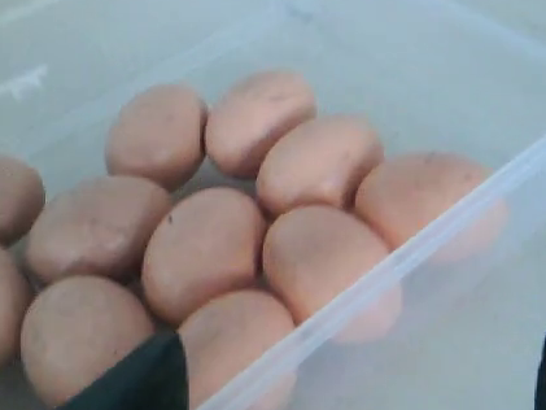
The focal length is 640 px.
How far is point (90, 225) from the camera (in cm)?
24.0
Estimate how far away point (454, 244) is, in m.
0.222
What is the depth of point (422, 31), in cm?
31.1
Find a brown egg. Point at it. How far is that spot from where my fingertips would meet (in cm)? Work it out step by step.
Where the fingertips would meet: pixel (361, 373), depth ≈ 12.0 cm
Brown egg: pixel (271, 100), depth ≈ 27.9 cm
Ahead = object depth − fingertip depth = 27.9 − 12.0 = 15.9 cm
Right of the fingertips ≈ -4.0 cm
Down from the fingertips ≈ -7.7 cm
Distance = √(ahead² + right² + down²) = √(15.9² + (-4.0)² + (-7.7)²) = 18.1 cm
